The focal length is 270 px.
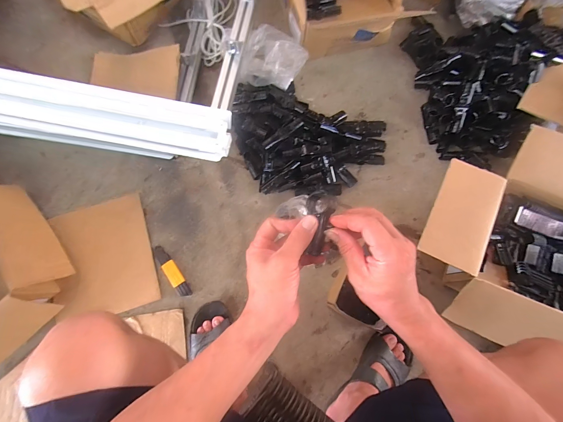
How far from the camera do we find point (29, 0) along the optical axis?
3.210 ft

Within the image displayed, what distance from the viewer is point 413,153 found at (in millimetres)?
833

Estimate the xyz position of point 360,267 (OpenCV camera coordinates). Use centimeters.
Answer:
(9.1, 6.4, 31.3)

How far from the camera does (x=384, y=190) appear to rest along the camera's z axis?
2.639 ft

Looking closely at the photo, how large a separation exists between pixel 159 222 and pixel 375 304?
631 mm

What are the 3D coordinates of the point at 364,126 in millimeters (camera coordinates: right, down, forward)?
(249, -254, 823)

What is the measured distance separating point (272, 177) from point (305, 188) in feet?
0.320

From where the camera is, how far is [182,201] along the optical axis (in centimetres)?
77.0

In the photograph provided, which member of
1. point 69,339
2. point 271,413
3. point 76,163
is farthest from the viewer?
point 76,163

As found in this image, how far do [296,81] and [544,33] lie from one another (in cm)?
71.3

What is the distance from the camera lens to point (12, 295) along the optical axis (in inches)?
23.03

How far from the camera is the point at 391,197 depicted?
79.6cm

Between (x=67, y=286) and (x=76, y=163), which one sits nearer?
(x=67, y=286)

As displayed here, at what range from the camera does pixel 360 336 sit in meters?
0.679

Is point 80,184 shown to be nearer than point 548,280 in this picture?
No

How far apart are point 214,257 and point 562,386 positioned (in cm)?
65.8

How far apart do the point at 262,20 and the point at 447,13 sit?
71.3cm

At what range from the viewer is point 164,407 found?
260mm

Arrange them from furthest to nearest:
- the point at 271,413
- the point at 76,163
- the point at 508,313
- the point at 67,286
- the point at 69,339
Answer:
the point at 76,163, the point at 67,286, the point at 508,313, the point at 271,413, the point at 69,339

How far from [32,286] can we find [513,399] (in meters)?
0.868

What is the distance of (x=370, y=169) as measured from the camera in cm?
82.1

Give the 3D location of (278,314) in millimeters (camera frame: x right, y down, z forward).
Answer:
(-4, 112, 298)
